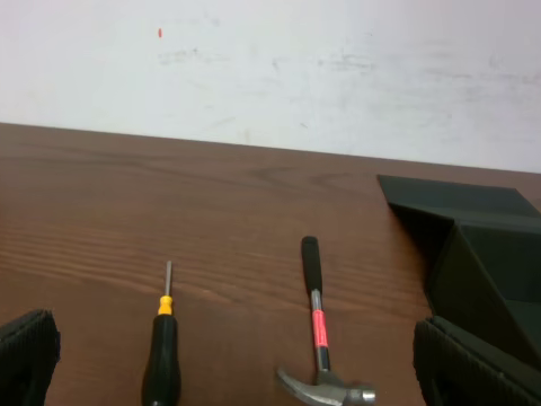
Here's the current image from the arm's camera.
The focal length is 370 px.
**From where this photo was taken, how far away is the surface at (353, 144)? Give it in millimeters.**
~608 mm

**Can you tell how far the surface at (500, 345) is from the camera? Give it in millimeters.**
~241 mm

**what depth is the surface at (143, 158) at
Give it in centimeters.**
~55.1 cm

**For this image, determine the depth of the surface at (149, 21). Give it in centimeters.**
~52.9 cm

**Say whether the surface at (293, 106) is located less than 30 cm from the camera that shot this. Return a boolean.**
False

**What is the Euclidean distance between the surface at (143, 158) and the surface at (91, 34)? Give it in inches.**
~8.3 in

